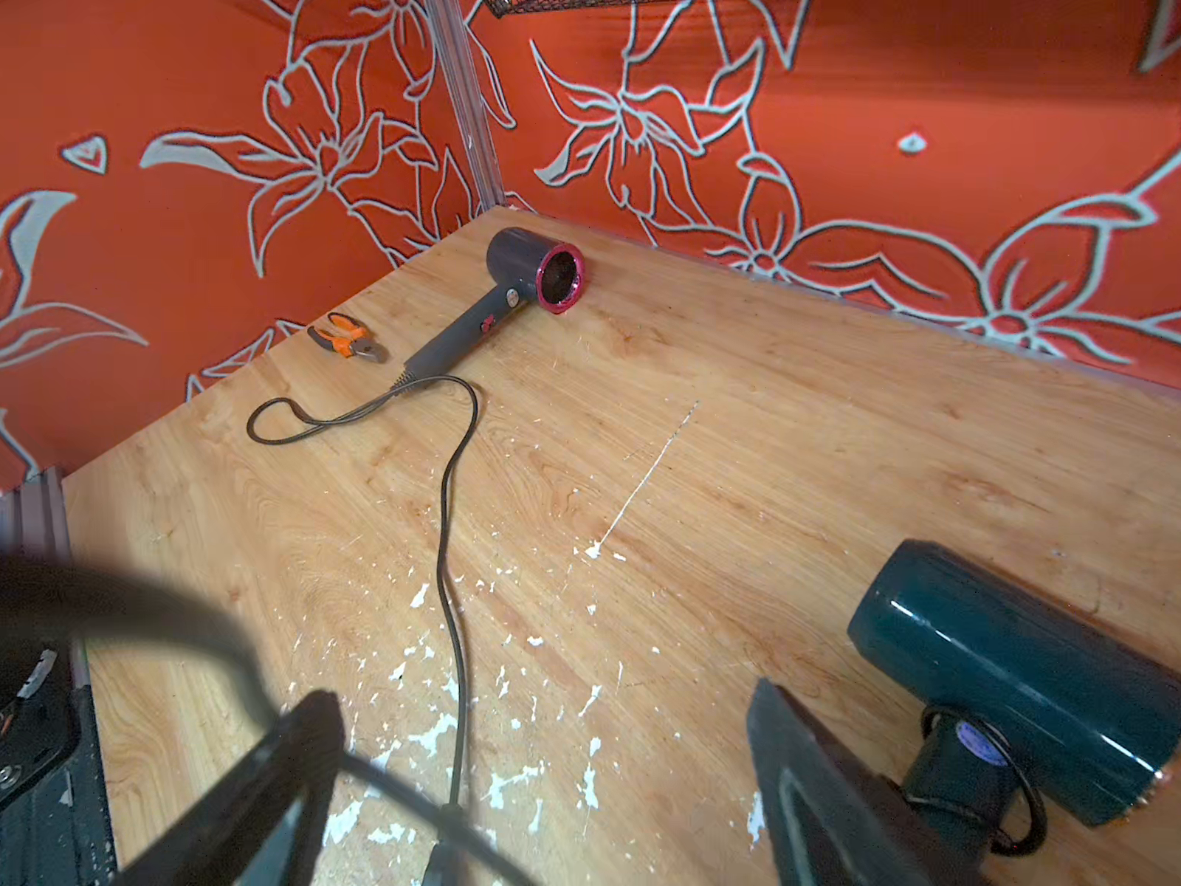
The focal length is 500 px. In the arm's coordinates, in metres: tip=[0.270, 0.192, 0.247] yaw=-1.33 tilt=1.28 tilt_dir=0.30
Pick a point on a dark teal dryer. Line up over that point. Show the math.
Dark teal dryer: pixel (1020, 675)
Spot straight below the gripper: below the image
Offset right in the image: about 0.184 m
Offset up in the image: about 0.059 m
Image right, in the arm's axes = (cos(yaw), sin(yaw)) = (cos(-1.33), sin(-1.33)) = (0.238, -0.971)
Image up, in the arm's axes = (-sin(yaw), cos(yaw)) = (0.971, 0.238)
Move = offset right * image right + offset up * image up = 0.184 * (0.238, -0.971) + 0.059 * (0.971, 0.238) = (0.101, -0.165) m
Target = tip + move = (0.270, 0.192) + (0.101, -0.165) = (0.371, 0.027) m
Distance to move = sqrt(0.101^2 + (-0.165)^2) = 0.193 m
Lined up before the move (within 0.02 m)? 0.193 >= 0.02, so no
